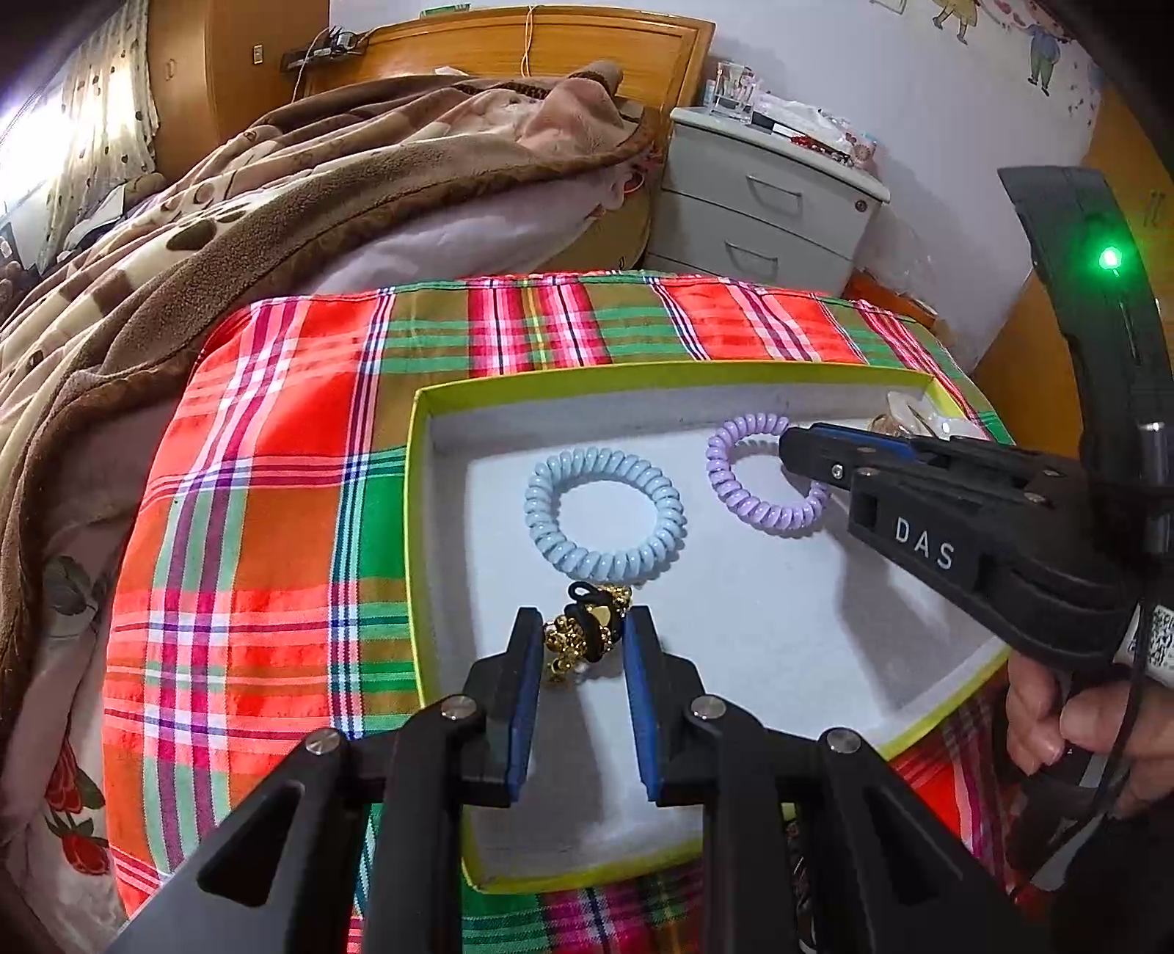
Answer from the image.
> Length of the black-gold charm (longest side) (centimetres)?
3 cm
> How far from the brown blanket at x=332, y=170 is the black-gold charm at x=588, y=627 (centimetres)?
47 cm
> Does the black-gold charm fit in 3 cm of space side to side? (Y/N)
Y
> how far away is the black-gold charm from the camera in this shot
Use centimetres.
12 cm
